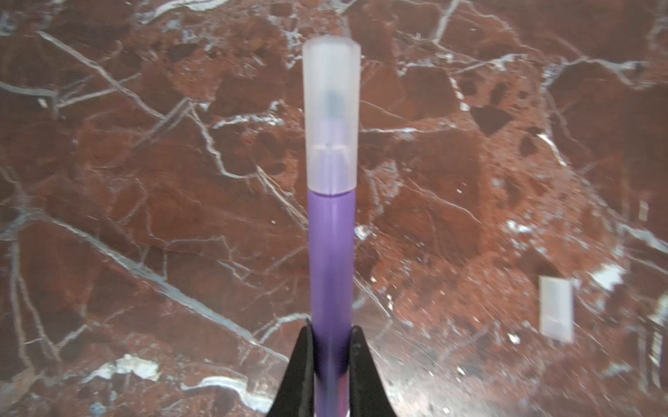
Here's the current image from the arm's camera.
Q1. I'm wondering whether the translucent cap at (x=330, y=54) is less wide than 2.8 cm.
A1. Yes.

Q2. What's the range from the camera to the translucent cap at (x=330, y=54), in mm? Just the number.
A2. 57

